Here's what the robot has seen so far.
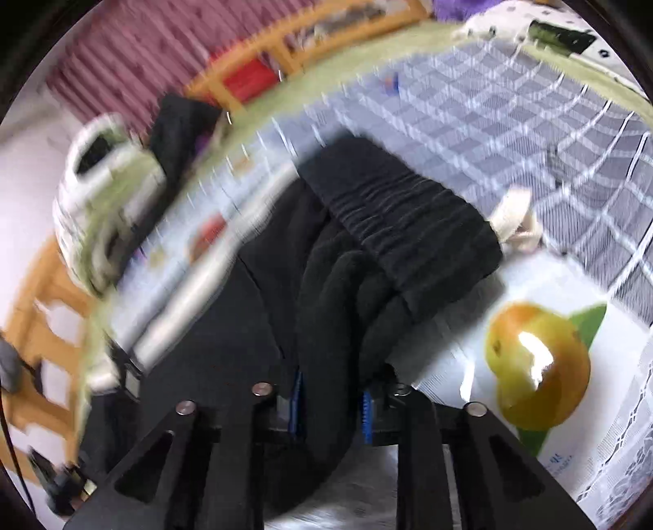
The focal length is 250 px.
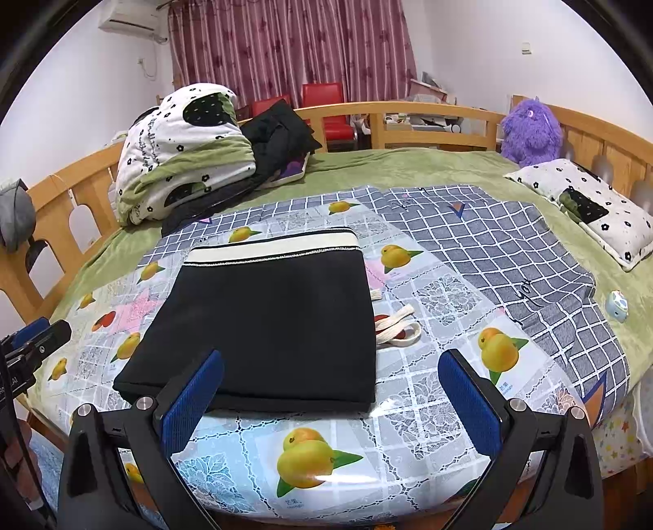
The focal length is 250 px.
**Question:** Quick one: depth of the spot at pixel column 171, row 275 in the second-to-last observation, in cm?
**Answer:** 32.3

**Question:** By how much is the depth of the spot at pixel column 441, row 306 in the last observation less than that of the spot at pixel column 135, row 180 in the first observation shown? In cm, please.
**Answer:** 16.6

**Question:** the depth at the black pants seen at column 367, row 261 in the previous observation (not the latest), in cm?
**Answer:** 10.5

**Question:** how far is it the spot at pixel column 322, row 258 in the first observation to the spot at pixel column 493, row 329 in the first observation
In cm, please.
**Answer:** 9.0

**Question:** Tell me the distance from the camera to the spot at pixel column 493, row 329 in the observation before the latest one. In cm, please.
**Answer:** 10.3

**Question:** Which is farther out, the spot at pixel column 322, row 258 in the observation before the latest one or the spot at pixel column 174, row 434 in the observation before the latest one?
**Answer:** spot at pixel column 322, row 258 in the observation before the latest one

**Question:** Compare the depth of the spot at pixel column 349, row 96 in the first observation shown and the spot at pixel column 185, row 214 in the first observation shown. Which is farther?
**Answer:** spot at pixel column 185, row 214 in the first observation shown

